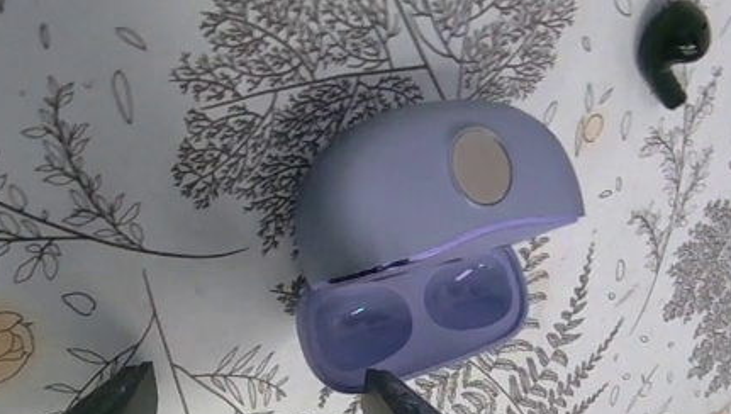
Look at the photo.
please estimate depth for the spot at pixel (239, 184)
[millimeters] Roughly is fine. 143
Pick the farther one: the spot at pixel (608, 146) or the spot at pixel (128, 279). spot at pixel (608, 146)
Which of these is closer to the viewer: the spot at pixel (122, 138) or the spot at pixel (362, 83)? spot at pixel (122, 138)
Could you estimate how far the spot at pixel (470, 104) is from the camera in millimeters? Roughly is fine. 148
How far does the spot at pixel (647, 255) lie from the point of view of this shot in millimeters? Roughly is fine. 249
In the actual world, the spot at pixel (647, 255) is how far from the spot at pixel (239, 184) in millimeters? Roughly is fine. 157
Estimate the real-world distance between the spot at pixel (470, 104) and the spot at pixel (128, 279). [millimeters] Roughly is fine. 74
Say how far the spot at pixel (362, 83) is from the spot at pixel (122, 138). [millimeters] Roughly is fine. 51
